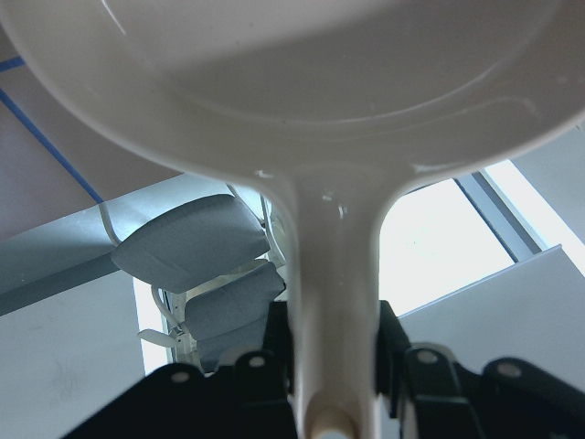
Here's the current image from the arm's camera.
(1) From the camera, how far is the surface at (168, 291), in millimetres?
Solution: Maybe 1654 millimetres.
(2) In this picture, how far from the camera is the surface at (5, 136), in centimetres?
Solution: About 51.7 centimetres.
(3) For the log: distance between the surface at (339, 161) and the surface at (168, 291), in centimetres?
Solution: Around 161.9 centimetres.
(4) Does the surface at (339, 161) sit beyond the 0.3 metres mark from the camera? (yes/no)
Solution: no
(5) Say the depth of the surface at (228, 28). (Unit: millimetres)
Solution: About 173 millimetres.
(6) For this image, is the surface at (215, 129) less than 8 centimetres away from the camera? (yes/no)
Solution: no
